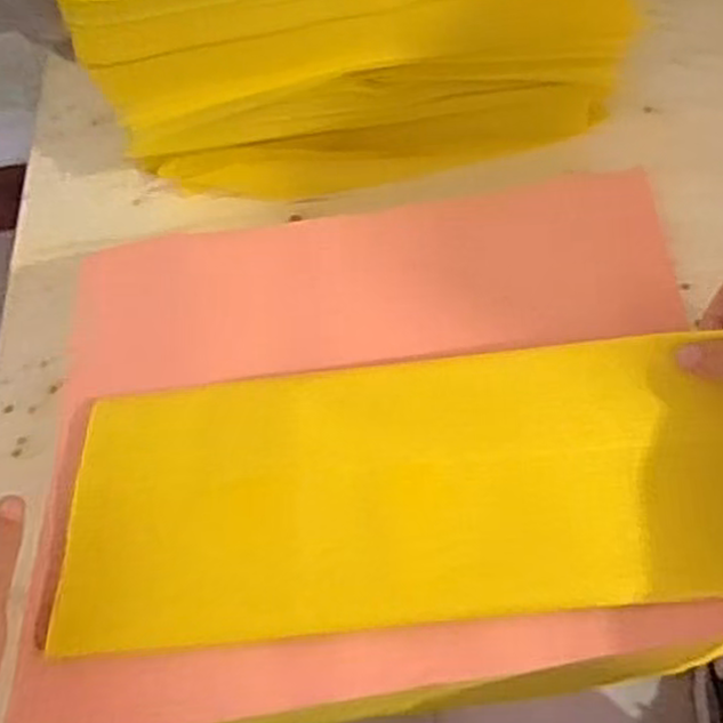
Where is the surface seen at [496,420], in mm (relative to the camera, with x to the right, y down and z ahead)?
(69, 28, 410)

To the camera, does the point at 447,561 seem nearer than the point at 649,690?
Yes

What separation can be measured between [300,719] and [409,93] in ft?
1.330

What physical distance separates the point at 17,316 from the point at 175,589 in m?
0.308

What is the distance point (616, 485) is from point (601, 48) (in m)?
0.326

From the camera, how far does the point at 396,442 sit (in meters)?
0.416

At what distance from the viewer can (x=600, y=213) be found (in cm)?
48.5

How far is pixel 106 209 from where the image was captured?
0.664m

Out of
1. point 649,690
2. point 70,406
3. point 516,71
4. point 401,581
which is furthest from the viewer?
point 649,690

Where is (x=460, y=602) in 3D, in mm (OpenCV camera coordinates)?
(50, 113, 406)

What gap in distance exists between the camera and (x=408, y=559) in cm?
40.8

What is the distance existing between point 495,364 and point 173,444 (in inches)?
6.60

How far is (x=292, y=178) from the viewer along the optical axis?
641 millimetres

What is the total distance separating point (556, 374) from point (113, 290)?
25.9cm

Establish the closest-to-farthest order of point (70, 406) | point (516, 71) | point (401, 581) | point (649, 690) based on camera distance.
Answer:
point (401, 581) < point (70, 406) < point (516, 71) < point (649, 690)

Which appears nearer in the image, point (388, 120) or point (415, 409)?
point (415, 409)

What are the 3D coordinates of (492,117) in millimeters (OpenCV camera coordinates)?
(103, -192, 605)

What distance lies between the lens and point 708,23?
65.8 centimetres

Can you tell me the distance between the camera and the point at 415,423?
416 mm

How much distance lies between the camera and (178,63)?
0.511 metres

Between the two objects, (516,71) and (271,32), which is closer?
(271,32)

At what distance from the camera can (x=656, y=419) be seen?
15.69 inches

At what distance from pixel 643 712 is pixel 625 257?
53.7 cm
